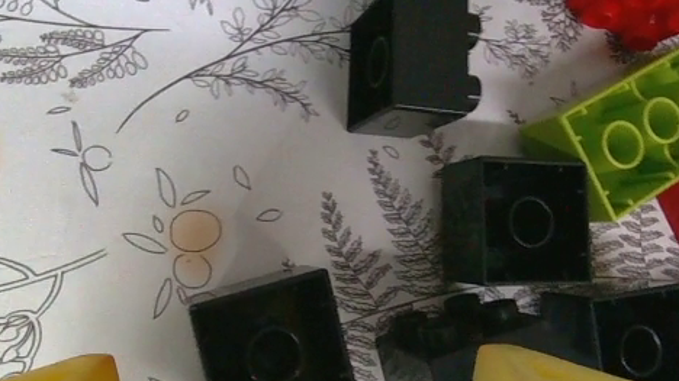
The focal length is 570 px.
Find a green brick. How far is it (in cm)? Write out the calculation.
Pixel: (663, 120)
Edges: (619, 81), (672, 184)
Apparent size = √((672 - 619)² + (184 - 81)²) = 116 px
Actual size ≈ 3.1 cm
Distance = focal length × actual size / apparent size = 570 × 3.1 / 116 = 15.2 cm
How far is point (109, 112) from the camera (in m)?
0.142
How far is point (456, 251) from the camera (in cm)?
14.7
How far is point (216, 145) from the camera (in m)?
0.147
